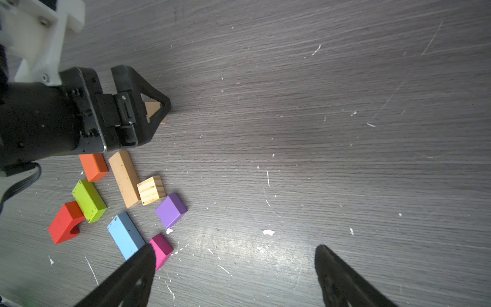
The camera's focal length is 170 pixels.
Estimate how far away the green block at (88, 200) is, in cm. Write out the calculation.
True span: about 6.5 cm
Edges: (78, 182), (99, 218)
Span in pixels = sqrt((99 - 78)^2 + (218 - 182)^2) = 42 px
Distance = focal length * true span / span in pixels = 170 * 6.5 / 42 = 26.3 cm
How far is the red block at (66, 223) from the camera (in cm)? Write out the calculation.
True span: about 5.0 cm
Edges: (59, 210), (73, 237)
Span in pixels = sqrt((73 - 59)^2 + (237 - 210)^2) = 30 px
Distance = focal length * true span / span in pixels = 170 * 5.0 / 30 = 28.3 cm
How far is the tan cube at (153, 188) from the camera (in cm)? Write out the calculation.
True span: about 3.3 cm
Edges: (139, 194), (163, 185)
Span in pixels = sqrt((163 - 139)^2 + (194 - 185)^2) = 26 px
Distance = focal length * true span / span in pixels = 170 * 3.3 / 26 = 21.6 cm
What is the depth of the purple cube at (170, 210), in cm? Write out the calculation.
True span: about 3.0 cm
Edges: (162, 202), (179, 219)
Span in pixels = sqrt((179 - 162)^2 + (219 - 202)^2) = 24 px
Distance = focal length * true span / span in pixels = 170 * 3.0 / 24 = 21.2 cm
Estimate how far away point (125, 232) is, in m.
0.241
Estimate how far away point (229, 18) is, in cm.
20.9
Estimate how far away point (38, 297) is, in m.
0.335
